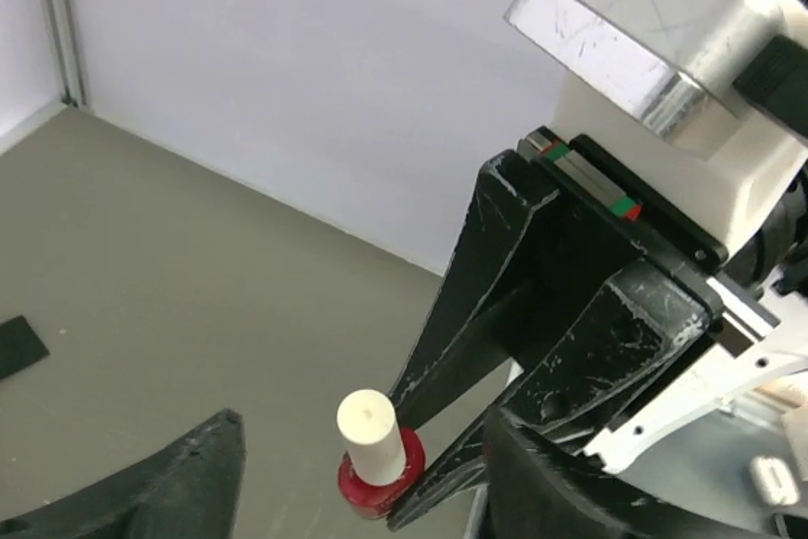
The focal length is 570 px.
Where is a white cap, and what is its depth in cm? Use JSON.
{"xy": [368, 426], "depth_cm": 14.0}
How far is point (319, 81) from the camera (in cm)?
67.2
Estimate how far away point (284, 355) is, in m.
0.653
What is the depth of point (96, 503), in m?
0.086
